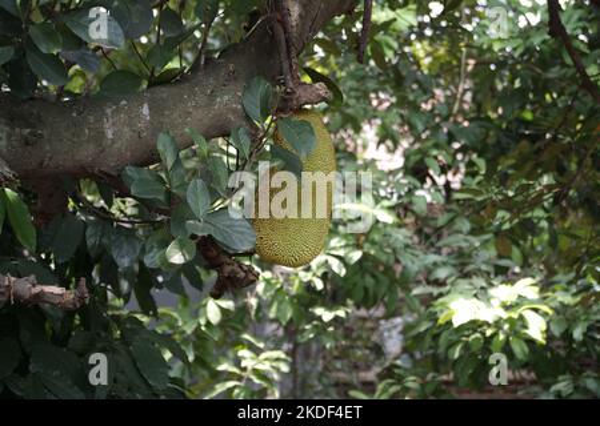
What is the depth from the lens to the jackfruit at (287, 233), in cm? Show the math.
Opposite edges: (320, 117), (265, 260)
Actual size across the line of sight ≈ 38.2 cm
Size in pixels = sqrt((320 - 265)^2 + (260 - 117)^2) = 153 px
Focal length ≈ 1620 px
Distance = focal length * actual size / size in pixels = 1620 * 38.2 / 153 = 404.5 cm
